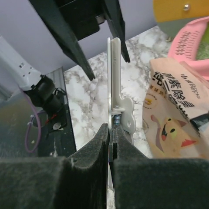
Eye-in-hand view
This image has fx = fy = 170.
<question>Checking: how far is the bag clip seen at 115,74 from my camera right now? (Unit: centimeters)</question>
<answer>15.9 centimeters</answer>
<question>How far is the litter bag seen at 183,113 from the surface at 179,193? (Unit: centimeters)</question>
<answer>25.5 centimeters</answer>
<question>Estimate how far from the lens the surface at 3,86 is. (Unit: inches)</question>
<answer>33.9 inches</answer>
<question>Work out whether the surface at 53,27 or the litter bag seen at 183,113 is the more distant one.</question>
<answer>the litter bag seen at 183,113</answer>
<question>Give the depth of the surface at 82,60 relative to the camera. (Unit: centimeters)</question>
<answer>18.7 centimeters</answer>
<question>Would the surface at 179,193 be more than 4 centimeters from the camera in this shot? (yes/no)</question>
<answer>no</answer>
